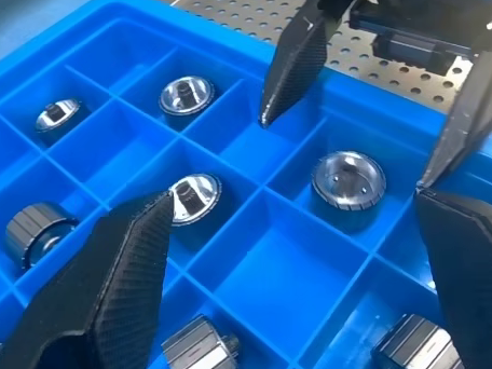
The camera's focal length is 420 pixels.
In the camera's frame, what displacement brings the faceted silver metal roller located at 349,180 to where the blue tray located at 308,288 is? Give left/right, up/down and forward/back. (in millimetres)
Left by 21 millimeters; down by 49 millimeters; back by 8 millimeters.
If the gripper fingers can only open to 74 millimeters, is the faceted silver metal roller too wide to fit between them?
No.
